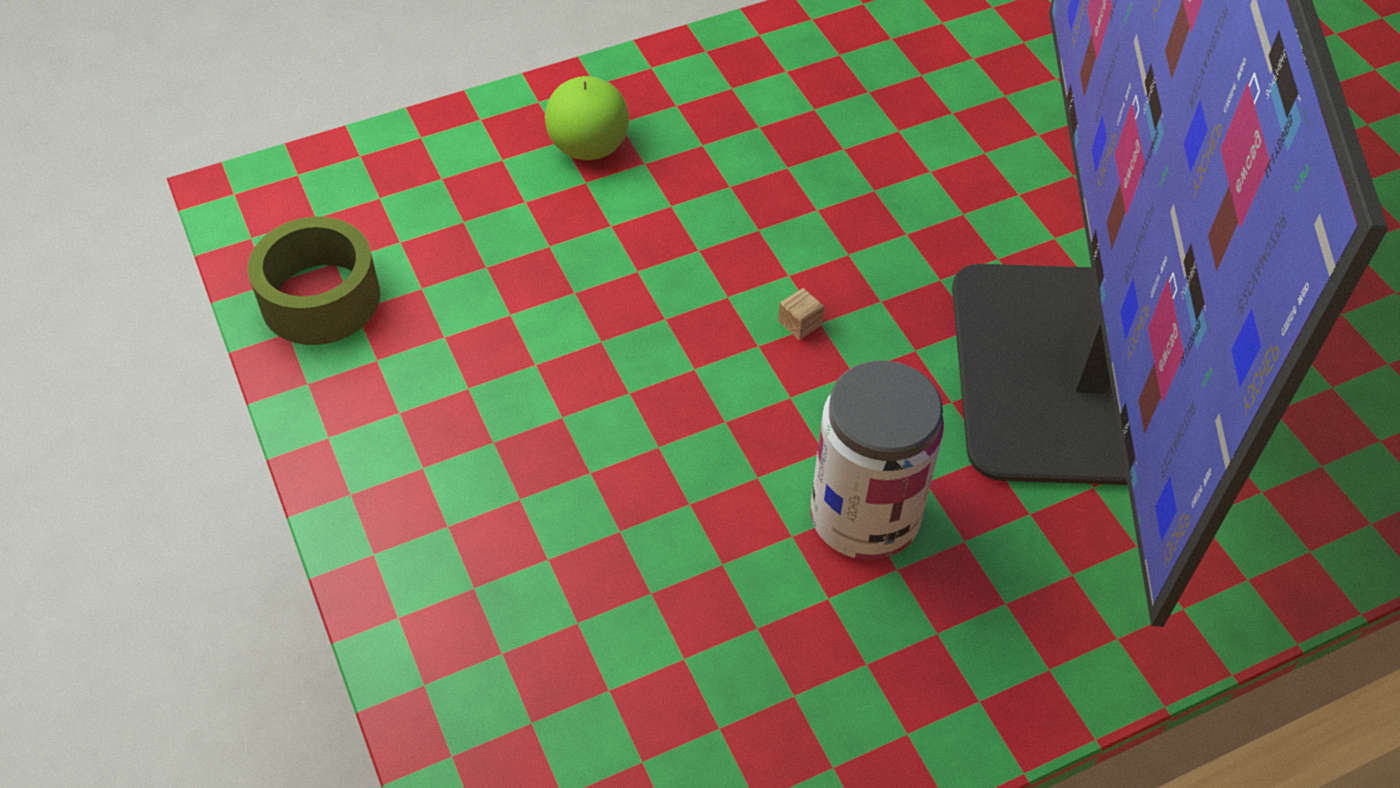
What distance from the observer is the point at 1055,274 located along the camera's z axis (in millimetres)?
1270

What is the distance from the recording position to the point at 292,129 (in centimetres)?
223.6

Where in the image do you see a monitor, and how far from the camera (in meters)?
(1181, 267), 0.900 meters

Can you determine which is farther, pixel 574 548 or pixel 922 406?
pixel 574 548

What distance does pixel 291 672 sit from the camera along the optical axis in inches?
67.17

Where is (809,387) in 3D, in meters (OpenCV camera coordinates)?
(0.089, -0.005, 1.207)

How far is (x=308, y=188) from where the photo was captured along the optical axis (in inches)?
52.49

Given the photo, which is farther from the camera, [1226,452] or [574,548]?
[574,548]

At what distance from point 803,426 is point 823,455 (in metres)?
0.138

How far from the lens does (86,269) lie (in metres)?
2.066

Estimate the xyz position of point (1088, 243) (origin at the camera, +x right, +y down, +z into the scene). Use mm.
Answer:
(297, -115, 1130)

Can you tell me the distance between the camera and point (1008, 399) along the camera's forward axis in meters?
1.190

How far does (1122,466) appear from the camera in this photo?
3.781ft

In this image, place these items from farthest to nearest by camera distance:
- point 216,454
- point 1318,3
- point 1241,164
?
point 216,454 > point 1318,3 > point 1241,164

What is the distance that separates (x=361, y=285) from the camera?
1.209m

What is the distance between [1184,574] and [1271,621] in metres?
0.245

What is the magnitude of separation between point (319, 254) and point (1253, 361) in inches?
31.31

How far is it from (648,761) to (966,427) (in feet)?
1.216
